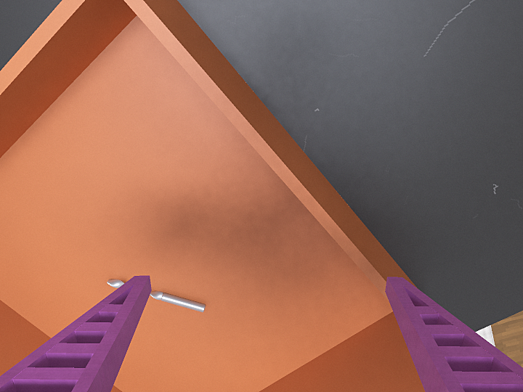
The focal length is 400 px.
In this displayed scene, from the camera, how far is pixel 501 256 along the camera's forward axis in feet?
0.824

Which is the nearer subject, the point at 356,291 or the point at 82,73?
the point at 82,73

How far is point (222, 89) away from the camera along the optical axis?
147 millimetres

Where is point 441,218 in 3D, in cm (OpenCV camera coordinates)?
(11.0, 1.4, 24.1)

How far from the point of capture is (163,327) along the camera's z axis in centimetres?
27.5

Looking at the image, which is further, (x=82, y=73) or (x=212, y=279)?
(x=212, y=279)

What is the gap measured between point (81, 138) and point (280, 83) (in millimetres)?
115

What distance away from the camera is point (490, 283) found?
25.9 cm

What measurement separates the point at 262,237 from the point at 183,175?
0.201 ft

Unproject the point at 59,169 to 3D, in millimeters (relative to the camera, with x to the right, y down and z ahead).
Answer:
(-117, -15, 230)

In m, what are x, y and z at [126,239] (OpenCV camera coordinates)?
(-0.085, 0.027, 0.248)

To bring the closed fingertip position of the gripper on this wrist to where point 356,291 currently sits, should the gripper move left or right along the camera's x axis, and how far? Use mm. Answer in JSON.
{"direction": "right", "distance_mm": 61}

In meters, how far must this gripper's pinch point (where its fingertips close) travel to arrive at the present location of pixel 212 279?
0.133

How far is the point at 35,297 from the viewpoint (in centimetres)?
26.6

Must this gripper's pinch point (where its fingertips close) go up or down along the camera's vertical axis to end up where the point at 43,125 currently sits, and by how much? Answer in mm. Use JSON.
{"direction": "up", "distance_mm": 68}

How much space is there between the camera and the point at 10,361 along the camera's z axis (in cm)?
24.8

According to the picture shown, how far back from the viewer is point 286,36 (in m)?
0.202

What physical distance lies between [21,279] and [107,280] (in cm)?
5.7

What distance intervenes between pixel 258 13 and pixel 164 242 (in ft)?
0.469

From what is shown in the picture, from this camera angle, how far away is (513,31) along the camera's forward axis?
20.0 centimetres

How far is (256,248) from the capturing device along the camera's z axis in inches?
9.77

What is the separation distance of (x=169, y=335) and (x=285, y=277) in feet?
0.310

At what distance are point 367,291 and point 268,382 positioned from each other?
4.12 inches

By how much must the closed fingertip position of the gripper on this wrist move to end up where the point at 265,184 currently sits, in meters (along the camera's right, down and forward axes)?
(0.001, -0.036, 0.099)

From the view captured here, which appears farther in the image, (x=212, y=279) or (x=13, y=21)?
(x=212, y=279)
